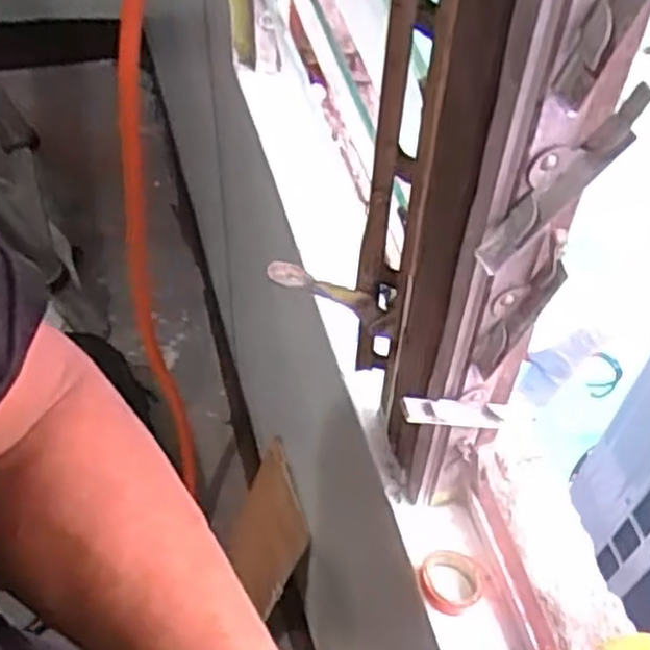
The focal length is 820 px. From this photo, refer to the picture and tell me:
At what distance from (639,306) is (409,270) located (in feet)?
1.786

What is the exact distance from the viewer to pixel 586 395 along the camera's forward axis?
1301 mm

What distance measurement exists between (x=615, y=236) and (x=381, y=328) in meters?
0.436

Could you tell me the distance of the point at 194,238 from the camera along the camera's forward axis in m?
1.775

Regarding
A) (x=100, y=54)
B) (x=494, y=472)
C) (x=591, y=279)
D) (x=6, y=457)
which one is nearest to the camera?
(x=6, y=457)

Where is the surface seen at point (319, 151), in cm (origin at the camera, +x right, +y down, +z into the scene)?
(-0.1, -18.5, 93.8)

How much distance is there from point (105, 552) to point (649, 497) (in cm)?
72.1

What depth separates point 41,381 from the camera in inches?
15.14

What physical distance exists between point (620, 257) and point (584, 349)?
191 mm

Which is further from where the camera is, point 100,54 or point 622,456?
point 100,54

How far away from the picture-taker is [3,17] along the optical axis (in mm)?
2102

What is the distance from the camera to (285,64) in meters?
0.865

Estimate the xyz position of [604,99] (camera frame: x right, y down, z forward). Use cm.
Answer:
(12.5, -9.9, 36.3)

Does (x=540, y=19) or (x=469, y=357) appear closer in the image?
(x=540, y=19)

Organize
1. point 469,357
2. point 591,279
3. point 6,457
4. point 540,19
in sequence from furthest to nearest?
point 591,279 → point 469,357 → point 6,457 → point 540,19

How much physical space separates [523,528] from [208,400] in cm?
118.4

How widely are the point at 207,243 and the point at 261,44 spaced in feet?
2.824

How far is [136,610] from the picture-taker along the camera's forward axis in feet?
1.199

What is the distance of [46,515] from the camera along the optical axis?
38.1 centimetres

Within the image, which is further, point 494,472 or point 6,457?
point 494,472

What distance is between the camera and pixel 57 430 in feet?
1.251

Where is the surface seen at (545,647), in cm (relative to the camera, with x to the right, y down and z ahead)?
(15.1, 22.2, 52.7)

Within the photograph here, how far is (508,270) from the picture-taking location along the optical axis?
0.403 metres
